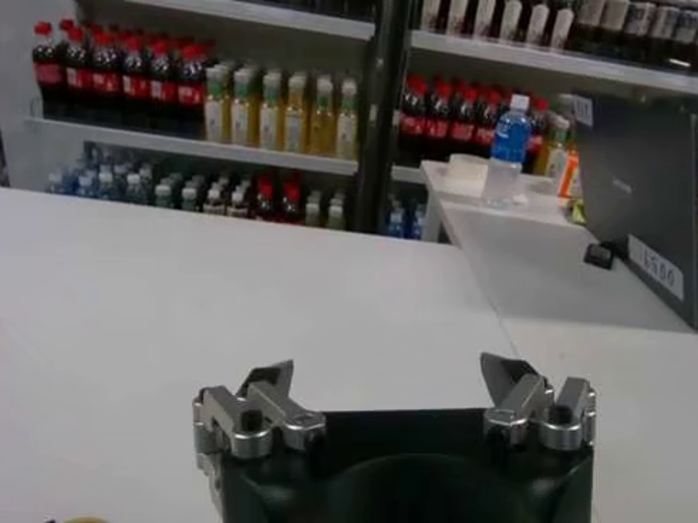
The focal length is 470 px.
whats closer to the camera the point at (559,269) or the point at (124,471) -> The point at (124,471)
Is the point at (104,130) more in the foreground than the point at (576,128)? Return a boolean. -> False
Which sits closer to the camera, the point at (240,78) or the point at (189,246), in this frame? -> The point at (189,246)
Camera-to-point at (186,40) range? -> About 139.2 cm
